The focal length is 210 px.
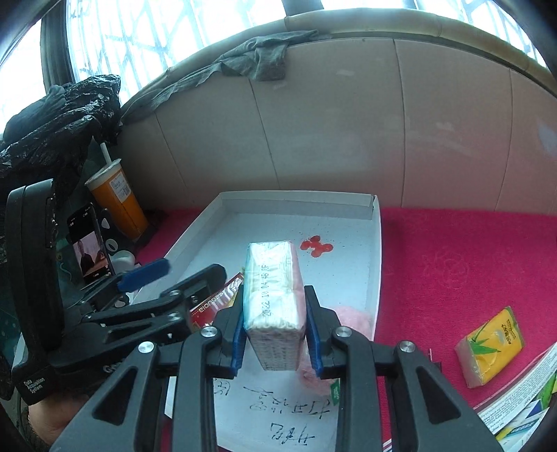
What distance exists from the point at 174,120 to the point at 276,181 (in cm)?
21.4

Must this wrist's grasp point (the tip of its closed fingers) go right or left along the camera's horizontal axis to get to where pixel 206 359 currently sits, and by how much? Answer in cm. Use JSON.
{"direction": "left", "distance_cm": 2.6}

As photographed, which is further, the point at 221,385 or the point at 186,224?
the point at 186,224

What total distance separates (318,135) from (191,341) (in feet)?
0.919

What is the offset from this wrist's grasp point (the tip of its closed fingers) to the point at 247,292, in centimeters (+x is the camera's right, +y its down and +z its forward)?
(-1.3, -1.3, -4.1)

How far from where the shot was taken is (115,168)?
298 millimetres

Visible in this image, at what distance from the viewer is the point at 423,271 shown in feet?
0.666

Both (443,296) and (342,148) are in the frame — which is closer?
(443,296)

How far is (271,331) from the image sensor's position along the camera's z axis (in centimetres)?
7.5

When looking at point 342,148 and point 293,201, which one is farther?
point 293,201

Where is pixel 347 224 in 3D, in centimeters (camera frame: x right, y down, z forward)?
(9.9, -1.7, 28.8)

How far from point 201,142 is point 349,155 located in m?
0.238

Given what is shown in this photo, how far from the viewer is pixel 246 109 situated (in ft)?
0.875

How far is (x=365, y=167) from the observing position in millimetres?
276

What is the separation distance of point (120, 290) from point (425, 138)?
38.5cm

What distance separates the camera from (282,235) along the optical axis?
0.993ft

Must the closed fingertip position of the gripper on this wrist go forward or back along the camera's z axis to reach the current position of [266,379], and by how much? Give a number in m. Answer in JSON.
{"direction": "forward", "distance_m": 0.033}

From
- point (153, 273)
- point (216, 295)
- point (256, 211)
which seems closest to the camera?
point (153, 273)

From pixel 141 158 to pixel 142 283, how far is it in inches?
13.53

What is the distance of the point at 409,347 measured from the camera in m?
0.061

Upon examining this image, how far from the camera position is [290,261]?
0.099 m

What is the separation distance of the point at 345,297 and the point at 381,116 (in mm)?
226

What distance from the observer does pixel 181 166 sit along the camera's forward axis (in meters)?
0.370

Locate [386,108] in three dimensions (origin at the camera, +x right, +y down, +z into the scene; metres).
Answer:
(0.140, -0.163, 0.210)

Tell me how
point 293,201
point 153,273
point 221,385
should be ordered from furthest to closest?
point 293,201 → point 153,273 → point 221,385

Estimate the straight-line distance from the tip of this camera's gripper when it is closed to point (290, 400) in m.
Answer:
0.104

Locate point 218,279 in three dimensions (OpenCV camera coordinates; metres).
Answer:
(-0.039, 0.029, 0.140)
